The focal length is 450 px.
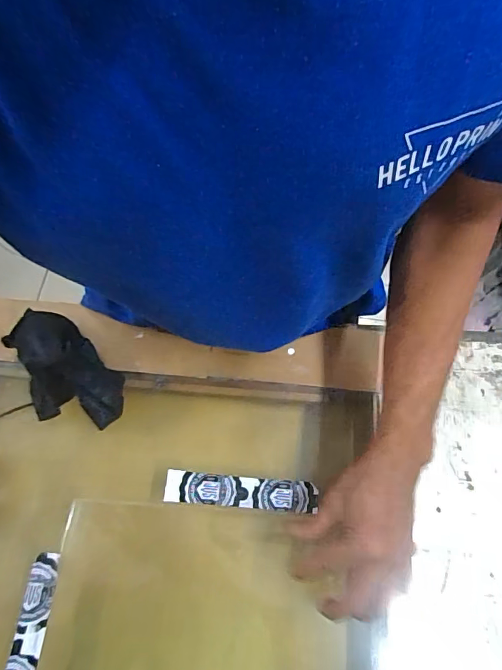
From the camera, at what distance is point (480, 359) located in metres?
0.515

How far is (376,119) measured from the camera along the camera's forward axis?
7.43 inches

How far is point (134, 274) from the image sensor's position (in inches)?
11.70

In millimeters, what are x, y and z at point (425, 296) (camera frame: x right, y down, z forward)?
(152, -34, 380)

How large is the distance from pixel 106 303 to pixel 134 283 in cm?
17.8

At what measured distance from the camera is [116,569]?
482 millimetres

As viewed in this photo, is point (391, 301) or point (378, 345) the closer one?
point (391, 301)

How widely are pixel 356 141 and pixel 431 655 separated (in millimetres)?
463

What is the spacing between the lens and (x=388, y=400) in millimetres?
398

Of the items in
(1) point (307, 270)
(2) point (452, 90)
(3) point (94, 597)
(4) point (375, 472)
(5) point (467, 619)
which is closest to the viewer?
(2) point (452, 90)

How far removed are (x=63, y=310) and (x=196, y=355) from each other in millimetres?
157

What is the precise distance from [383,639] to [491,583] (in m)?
0.122

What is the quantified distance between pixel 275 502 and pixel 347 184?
352 mm

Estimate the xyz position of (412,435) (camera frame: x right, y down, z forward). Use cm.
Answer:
(14.2, 8.8, 38.5)

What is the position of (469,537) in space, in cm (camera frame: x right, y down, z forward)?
(22.7, 20.9, 44.9)

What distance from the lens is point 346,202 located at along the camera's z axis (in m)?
0.231

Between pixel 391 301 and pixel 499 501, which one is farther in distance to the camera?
pixel 499 501

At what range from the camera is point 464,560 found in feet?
1.458

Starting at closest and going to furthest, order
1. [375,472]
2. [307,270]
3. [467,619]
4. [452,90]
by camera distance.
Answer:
1. [452,90]
2. [307,270]
3. [375,472]
4. [467,619]

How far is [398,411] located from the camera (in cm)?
38.9

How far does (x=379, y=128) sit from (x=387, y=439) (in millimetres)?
274

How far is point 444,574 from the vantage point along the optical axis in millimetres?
442

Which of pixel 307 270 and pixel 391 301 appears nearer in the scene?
pixel 307 270
